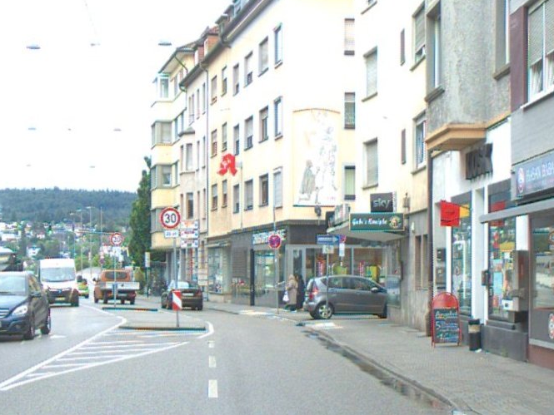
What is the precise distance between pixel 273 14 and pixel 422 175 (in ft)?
96.3

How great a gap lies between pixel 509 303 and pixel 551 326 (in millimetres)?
2404

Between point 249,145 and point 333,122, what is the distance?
11668mm

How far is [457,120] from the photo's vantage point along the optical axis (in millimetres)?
27475

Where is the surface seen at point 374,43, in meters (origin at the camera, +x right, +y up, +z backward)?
(3.12, 5.00, -43.52)

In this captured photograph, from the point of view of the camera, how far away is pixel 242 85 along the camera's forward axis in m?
72.4

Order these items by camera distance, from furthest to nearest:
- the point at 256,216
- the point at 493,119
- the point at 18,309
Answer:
the point at 256,216
the point at 18,309
the point at 493,119

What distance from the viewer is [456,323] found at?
28763mm

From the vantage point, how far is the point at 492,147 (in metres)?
26.8

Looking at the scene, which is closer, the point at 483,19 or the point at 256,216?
the point at 483,19

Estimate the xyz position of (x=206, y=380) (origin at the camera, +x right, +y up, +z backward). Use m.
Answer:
(-1.07, -2.48, -20.10)

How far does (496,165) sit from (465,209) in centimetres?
345

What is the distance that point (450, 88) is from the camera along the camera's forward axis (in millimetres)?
27690

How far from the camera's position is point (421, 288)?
3731cm

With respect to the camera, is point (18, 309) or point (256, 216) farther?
point (256, 216)

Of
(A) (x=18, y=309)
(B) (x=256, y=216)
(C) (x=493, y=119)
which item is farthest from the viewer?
(B) (x=256, y=216)

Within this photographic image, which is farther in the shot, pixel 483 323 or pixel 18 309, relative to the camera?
pixel 18 309

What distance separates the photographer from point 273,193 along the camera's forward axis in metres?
63.7

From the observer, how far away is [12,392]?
17.2m

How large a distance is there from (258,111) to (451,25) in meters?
40.6

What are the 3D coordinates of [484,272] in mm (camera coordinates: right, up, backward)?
(4373, -1319, -28600)

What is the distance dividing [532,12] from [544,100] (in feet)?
6.14

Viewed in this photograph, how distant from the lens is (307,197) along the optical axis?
6042 cm
